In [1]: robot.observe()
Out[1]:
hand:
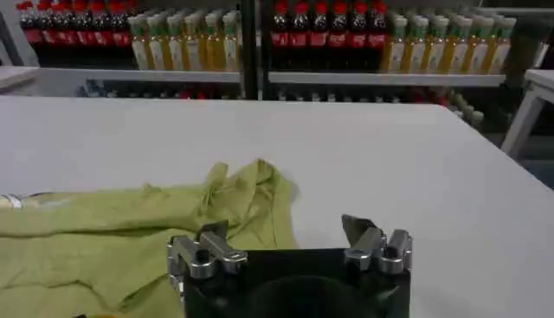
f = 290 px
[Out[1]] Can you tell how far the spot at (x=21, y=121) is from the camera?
0.56 m

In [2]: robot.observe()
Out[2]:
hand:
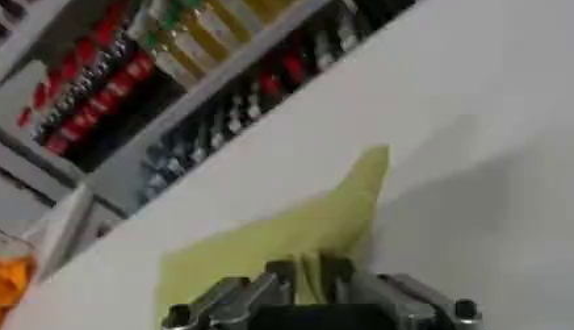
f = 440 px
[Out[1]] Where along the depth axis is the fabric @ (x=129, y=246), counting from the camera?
0.30 m

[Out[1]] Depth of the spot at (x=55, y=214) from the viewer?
0.33 m

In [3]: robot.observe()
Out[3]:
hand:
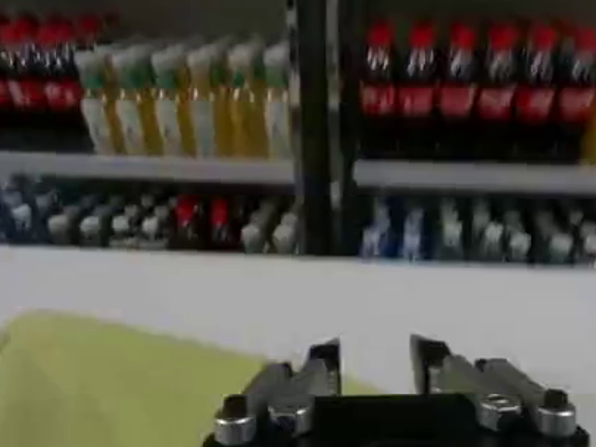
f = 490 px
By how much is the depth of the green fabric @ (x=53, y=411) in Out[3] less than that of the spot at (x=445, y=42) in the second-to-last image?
0.08 m

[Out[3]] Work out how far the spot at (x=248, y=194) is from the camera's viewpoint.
1.18 m

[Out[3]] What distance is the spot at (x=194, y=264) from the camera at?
0.47 m

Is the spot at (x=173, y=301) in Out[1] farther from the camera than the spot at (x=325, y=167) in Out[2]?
no

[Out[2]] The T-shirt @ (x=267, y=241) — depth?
0.36 m

